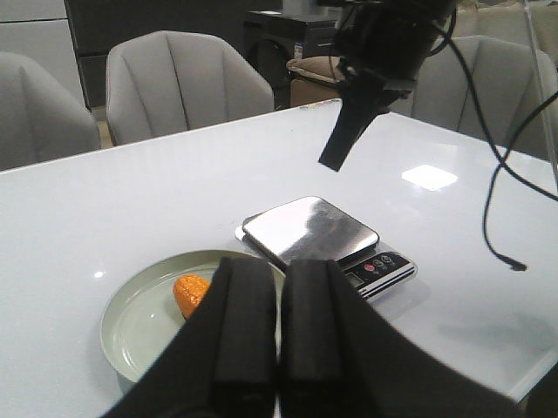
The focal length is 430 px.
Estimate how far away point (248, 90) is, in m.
1.254
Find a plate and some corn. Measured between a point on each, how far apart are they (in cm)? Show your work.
Plate: at (132, 322), depth ≈ 43.9 cm
Corn: at (192, 293), depth ≈ 43.1 cm
Gap across the image ≈ 7.0 cm
Depth gap = 43.9 - 43.1 = 0.8 cm
Distance = sqrt(gap across the image^2 + depth gap^2) = sqrt(7.0^2 + 0.8^2) = 7.0 cm
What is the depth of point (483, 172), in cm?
78.4
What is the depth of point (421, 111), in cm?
121.4
